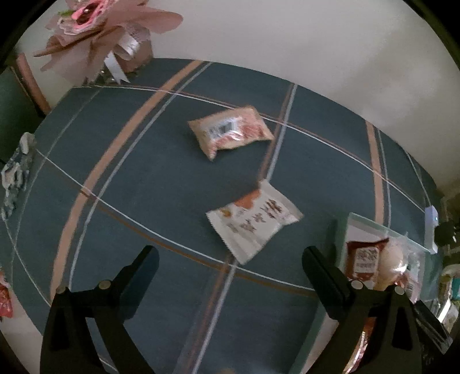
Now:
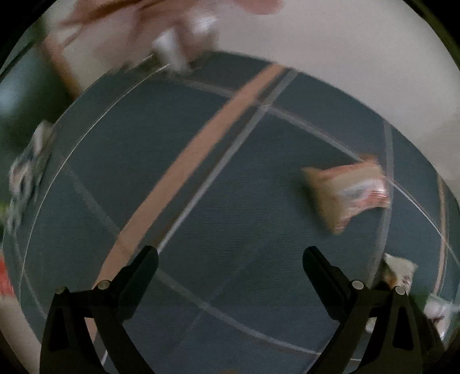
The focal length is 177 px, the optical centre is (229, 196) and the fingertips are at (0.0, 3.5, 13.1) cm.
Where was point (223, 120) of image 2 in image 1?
[147, 108]
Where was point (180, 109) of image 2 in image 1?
[122, 106]
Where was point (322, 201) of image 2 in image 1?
[197, 138]
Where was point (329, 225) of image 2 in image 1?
[207, 154]
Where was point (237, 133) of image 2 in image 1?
[154, 114]
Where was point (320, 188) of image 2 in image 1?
[195, 130]
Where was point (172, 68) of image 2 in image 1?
[118, 78]
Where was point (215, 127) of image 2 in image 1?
[141, 113]
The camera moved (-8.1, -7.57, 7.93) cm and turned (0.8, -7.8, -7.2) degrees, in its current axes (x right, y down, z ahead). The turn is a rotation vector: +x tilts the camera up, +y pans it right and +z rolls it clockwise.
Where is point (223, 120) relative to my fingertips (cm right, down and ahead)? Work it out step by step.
Same point in image 1: (147, 108)
Lens distortion: too large to triangulate
Estimated depth ≈ 19.7 cm
Right of the camera ≈ -0.7 cm
Down from the camera ≈ -9.1 cm
Offset = (right, down, depth) - fingertips = (-0.7, -9.1, 19.7) - (0.0, 3.5, 13.1) = (-0.7, -12.6, 6.6) cm
Between the fingers? no
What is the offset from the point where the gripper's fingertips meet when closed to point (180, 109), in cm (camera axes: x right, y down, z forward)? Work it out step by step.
Same point in image 1: (122, 106)
Lens distortion: too large to triangulate
Estimated depth ≈ 20.8 cm
Right of the camera ≈ -6.5 cm
Down from the camera ≈ -11.6 cm
Offset = (right, down, depth) - fingertips = (-6.5, -11.6, 20.8) - (0.0, 3.5, 13.1) = (-6.5, -15.1, 7.7) cm
Between the fingers? no
